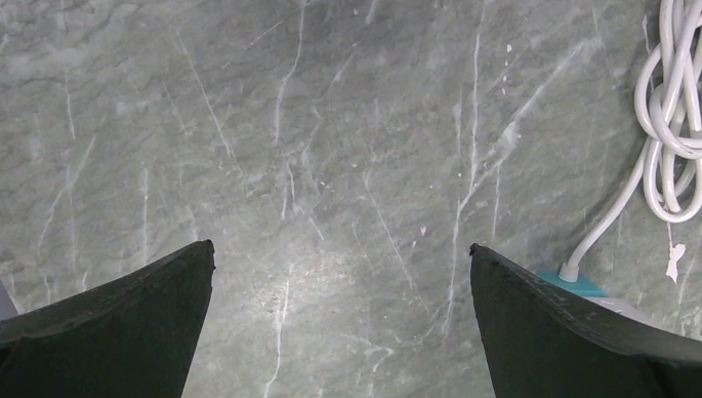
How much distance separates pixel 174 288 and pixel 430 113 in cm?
24.1

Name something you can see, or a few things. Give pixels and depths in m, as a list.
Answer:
- bare table (340, 249): 0.338 m

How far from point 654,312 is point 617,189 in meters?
0.117

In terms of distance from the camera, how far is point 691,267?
35.8cm

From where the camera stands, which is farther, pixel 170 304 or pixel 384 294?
pixel 384 294

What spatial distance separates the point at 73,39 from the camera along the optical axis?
0.295 m

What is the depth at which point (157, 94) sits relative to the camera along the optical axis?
306 millimetres

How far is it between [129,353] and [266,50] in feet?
0.810

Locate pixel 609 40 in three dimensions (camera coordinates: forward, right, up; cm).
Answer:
(31.4, 18.6, 11.4)

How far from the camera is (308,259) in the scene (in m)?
0.338

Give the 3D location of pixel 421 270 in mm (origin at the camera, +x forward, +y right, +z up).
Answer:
(345, 55, -56)

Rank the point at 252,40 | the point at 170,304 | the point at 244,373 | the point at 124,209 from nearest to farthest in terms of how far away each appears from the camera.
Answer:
the point at 170,304, the point at 252,40, the point at 124,209, the point at 244,373

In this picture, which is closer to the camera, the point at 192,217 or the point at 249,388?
the point at 192,217

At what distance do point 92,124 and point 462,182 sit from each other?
267mm

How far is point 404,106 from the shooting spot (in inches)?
12.45

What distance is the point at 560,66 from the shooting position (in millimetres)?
316

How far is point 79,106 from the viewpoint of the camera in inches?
11.99

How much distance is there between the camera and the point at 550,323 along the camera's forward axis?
86 millimetres
